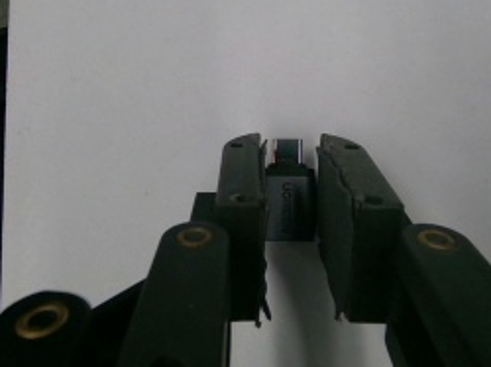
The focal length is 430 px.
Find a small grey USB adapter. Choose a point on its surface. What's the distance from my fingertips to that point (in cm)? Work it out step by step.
Where the fingertips would meet: at (280, 162), depth ≈ 11.2 cm
Small grey USB adapter: at (289, 177), depth ≈ 8.8 cm
Ahead = object depth - fingertip depth = 8.8 - 11.2 = -2.4 cm
Right of the fingertips ≈ 0.0 cm
Down from the fingertips ≈ 0.2 cm
Straight-line distance = √(ahead² + right² + down²) = √((-2.4)² + 0.0² + 0.2²) = 2.4 cm
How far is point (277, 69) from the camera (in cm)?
12.8
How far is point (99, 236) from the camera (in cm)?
12.3
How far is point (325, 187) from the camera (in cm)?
8.6
